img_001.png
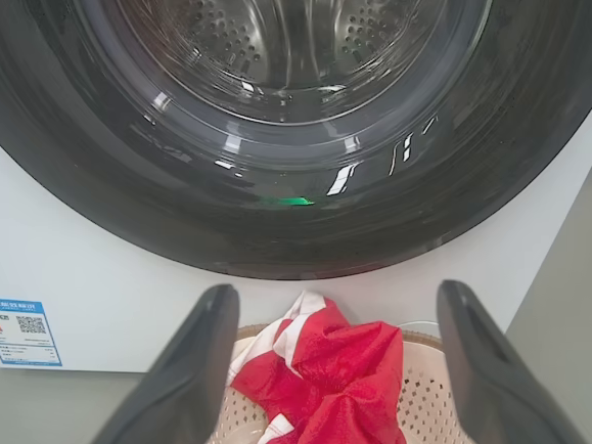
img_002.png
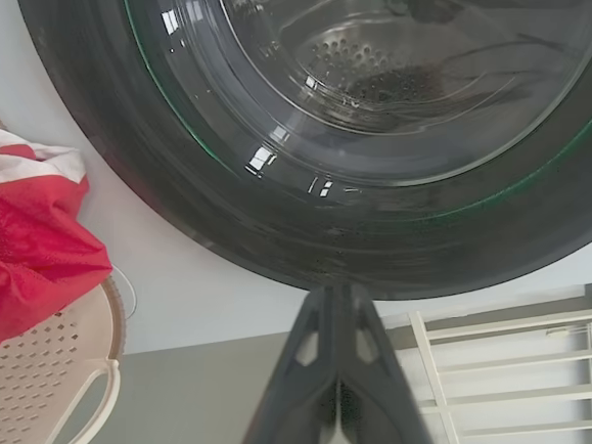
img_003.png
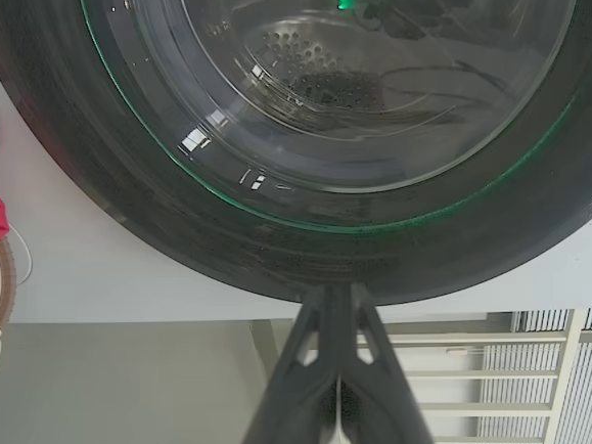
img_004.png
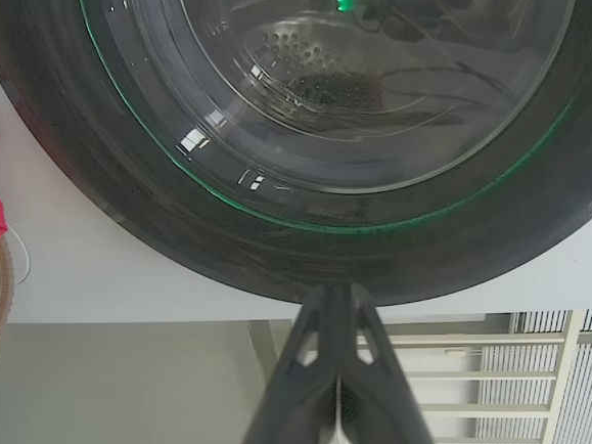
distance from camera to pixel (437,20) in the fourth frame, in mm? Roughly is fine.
Estimated at 349 mm.
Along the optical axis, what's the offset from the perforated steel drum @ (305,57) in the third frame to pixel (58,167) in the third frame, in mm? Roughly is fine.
Pixel (58,167) in the third frame is farther by 62 mm.
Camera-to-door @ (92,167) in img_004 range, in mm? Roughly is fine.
Maybe 396 mm.
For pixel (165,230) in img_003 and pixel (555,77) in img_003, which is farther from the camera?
Pixel (165,230) in img_003 is more distant.
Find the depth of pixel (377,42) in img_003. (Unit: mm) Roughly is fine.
Close to 367 mm.
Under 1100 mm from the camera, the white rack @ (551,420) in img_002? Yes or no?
no
